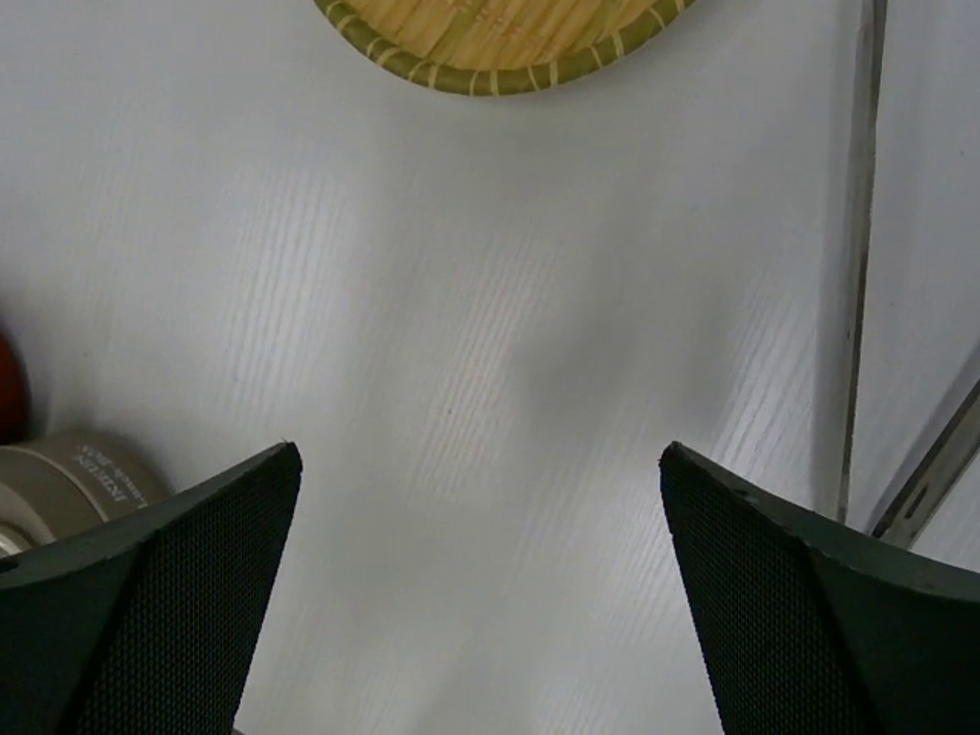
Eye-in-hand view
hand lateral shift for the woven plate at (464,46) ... 0.005 m to the left
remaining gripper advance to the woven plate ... 0.146 m
